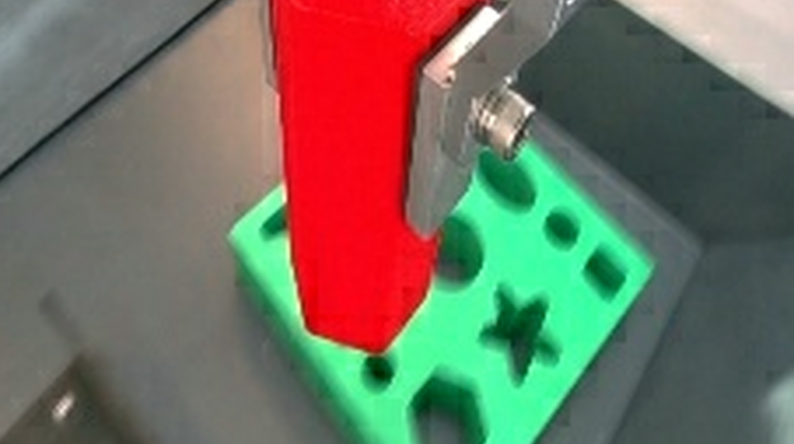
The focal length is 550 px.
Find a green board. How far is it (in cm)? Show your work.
Pixel: (533, 277)
Edge pixels: (321, 401), (602, 217)
Size in pixels = √((602 − 321)² + (401 − 217)²) = 336 px
Actual size ≈ 24.4 cm
Depth = focal length × actual size ÷ size in pixels = 550 × 24.4 ÷ 336 = 39.9 cm
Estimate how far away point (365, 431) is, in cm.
35.6
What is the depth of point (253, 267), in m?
0.41
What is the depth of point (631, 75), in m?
0.46
